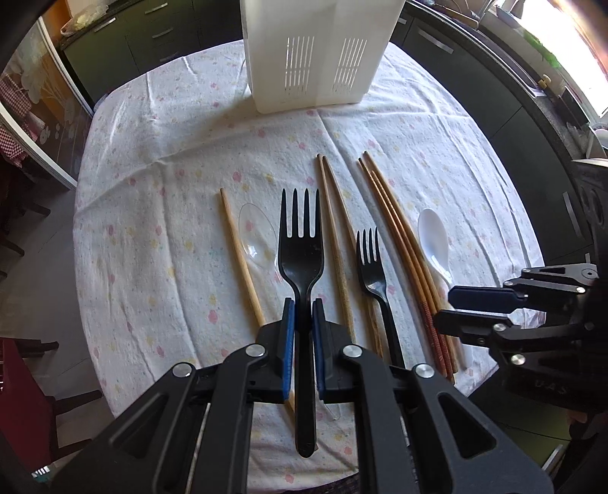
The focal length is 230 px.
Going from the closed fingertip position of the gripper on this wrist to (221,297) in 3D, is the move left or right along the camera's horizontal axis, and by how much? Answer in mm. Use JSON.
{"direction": "left", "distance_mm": 63}

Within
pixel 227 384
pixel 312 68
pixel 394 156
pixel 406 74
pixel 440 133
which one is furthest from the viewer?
pixel 406 74

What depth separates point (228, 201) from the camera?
0.20 meters

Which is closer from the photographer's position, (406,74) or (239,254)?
(239,254)

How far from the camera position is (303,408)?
0.08 meters

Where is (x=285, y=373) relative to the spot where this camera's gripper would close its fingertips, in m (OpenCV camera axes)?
(-0.005, 0.007, -0.061)

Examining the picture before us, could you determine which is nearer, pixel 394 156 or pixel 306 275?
pixel 306 275

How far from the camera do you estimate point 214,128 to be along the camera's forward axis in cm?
21.4

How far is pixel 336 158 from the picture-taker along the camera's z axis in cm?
21.5

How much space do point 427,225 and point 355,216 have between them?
0.229 feet

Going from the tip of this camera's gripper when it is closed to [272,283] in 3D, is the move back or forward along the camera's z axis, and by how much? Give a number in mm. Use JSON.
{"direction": "forward", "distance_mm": 49}

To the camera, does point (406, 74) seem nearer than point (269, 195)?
No

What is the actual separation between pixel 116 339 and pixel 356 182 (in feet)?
0.89

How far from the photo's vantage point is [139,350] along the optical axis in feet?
0.50

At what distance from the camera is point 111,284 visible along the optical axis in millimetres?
164

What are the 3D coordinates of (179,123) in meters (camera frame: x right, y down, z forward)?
(-0.141, -0.145, 0.215)

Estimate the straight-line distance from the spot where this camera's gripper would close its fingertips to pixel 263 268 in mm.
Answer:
62

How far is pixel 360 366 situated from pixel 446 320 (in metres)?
0.09

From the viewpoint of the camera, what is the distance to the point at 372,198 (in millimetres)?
205

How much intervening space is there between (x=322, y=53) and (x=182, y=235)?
0.684ft

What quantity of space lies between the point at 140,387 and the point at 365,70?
14.96 inches

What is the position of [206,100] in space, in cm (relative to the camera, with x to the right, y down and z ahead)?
(-11.7, -18.2, 22.7)

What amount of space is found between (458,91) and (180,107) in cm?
55.2

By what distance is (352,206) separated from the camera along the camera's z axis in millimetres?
203

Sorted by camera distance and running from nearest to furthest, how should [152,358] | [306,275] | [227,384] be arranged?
[227,384]
[306,275]
[152,358]

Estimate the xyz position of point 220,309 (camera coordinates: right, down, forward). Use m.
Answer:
(-0.063, 0.047, 0.170)

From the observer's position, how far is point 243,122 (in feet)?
0.72
